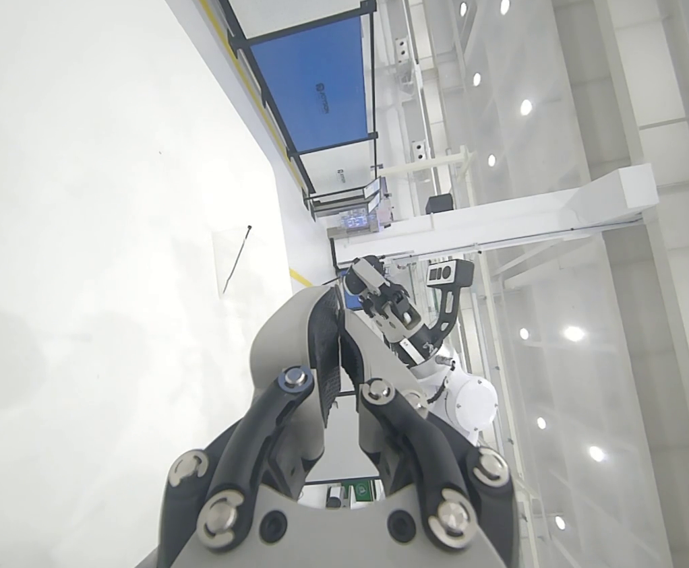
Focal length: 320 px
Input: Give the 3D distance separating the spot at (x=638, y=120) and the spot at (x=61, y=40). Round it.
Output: About 3.3 m.
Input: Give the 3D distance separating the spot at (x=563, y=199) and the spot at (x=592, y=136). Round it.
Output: About 0.6 m.
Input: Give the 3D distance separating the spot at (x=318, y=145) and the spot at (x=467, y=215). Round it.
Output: About 1.7 m.
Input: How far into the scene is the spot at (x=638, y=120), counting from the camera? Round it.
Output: Around 2.3 m.
